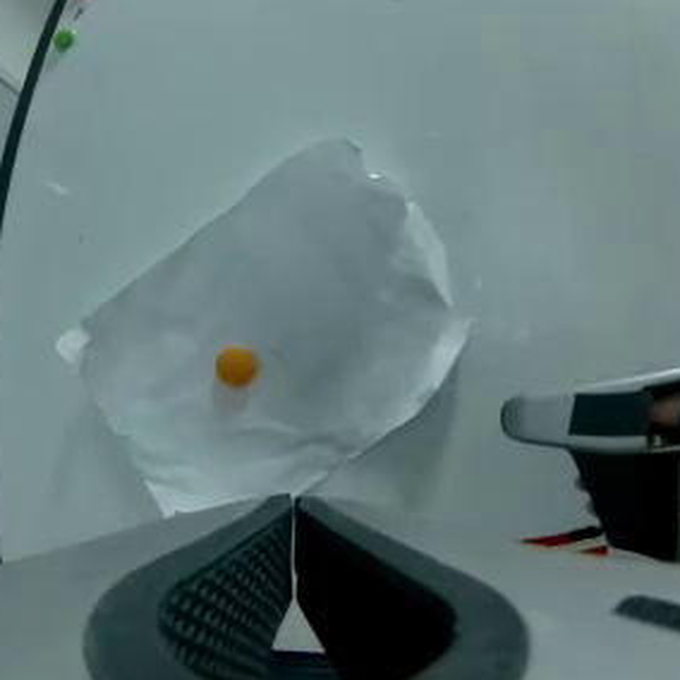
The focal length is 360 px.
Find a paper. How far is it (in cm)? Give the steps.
Position in the image: (293, 307)
Opposite edges: (199, 231), (358, 456)
Apparent size = √((358 − 199)² + (456 − 231)²) = 276 px
Actual size ≈ 20.8 cm
Depth = focal length × actual size ÷ apparent size = 360 × 20.8 ÷ 276 = 27.1 cm
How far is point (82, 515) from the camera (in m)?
0.27
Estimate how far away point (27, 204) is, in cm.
30.2
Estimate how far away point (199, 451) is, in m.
0.26
